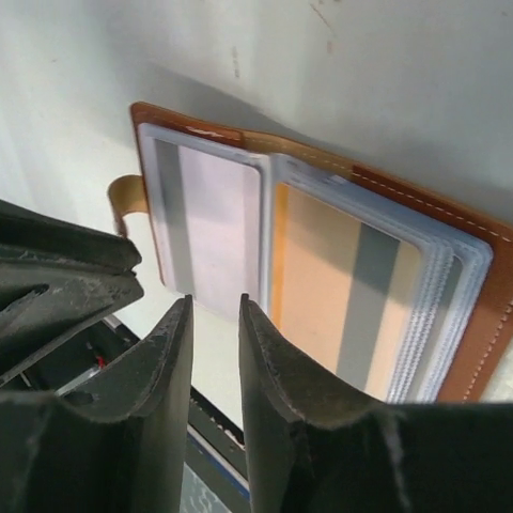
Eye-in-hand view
With the least rotation, the arm should get the card holder at x=466, y=321 off the edge of the image. Should the camera yaw right or left?

Left

If the gripper slid straight sideways into the wallet, which side of the wallet, as the camera sees it, would not take the hit, left or right?

Right

If the wallet were removed, would the number of items to the right of the gripper, from the camera's view, go down?

Yes

